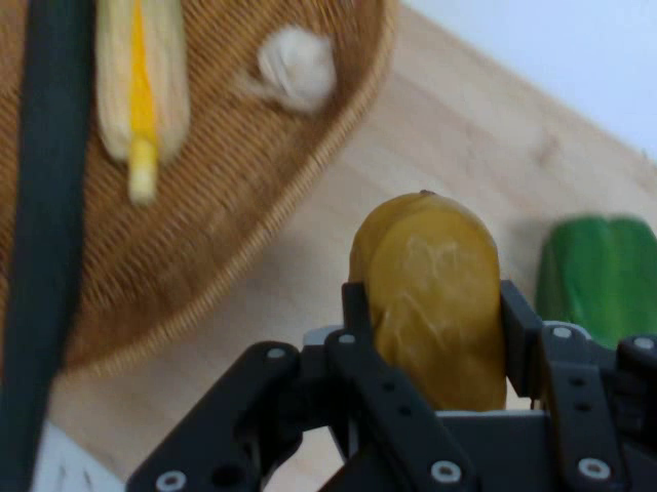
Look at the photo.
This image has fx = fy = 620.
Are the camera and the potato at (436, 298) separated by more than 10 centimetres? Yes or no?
yes
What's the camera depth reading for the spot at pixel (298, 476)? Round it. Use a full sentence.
The depth at the spot at pixel (298, 476) is 36 centimetres.
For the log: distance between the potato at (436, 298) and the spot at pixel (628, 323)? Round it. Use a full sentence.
As the crow flies, the potato at (436, 298) to the spot at pixel (628, 323) is 20 centimetres.
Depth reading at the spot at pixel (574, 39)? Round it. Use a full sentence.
The distance from the camera to the spot at pixel (574, 39) is 42 centimetres.
